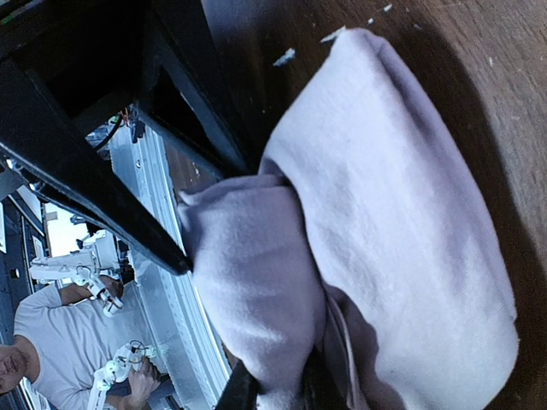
Looking through the camera, the surface at (x=136, y=228) is about eight centimetres away.
Of the surface at (x=402, y=231) and the surface at (x=120, y=332), the more remote from the camera is the surface at (x=120, y=332).
The z-distance from the camera to the surface at (x=273, y=183) is nine centimetres.
A string stretched from the surface at (x=348, y=221) to the surface at (x=273, y=183) would measure three centimetres.
The picture puts the surface at (x=367, y=105) at a depth of six centimetres.
